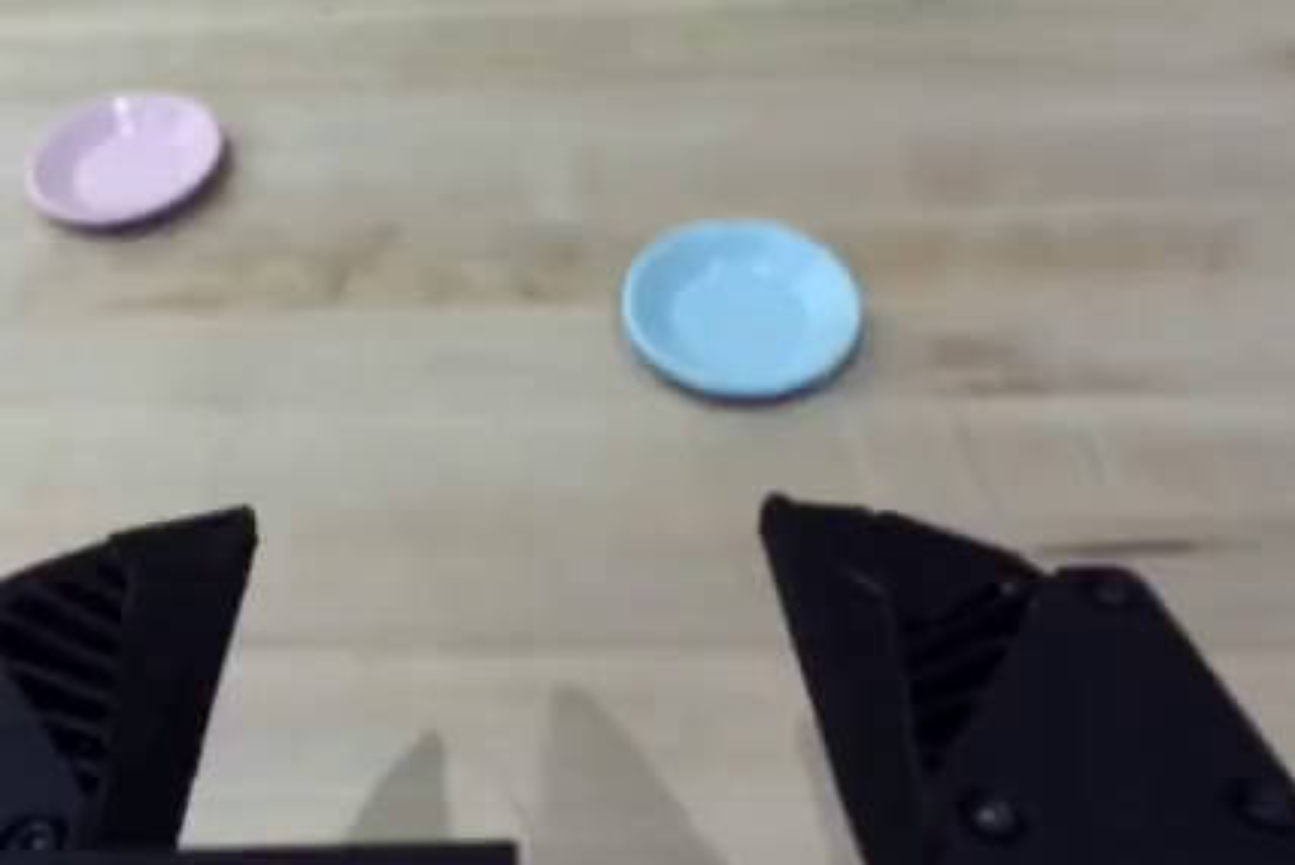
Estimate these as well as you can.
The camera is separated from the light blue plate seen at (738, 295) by 39 centimeters.
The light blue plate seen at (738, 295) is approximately 8 centimeters in width.
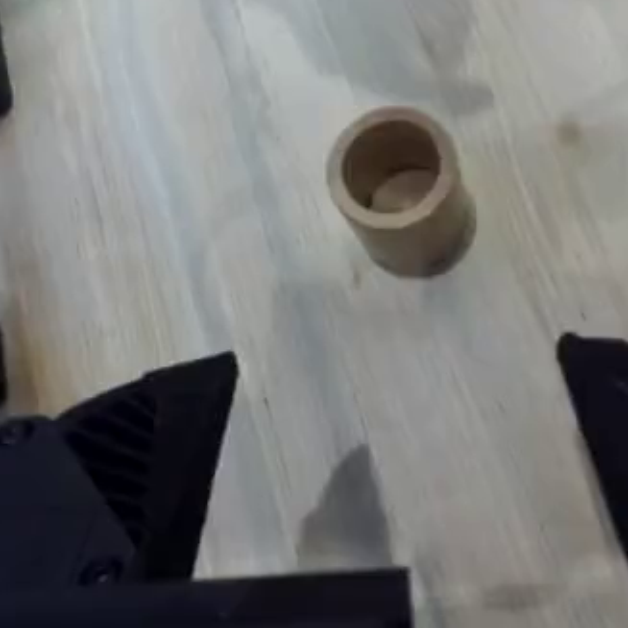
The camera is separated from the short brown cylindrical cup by 34 centimeters.
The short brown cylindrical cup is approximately 5 centimeters in width.
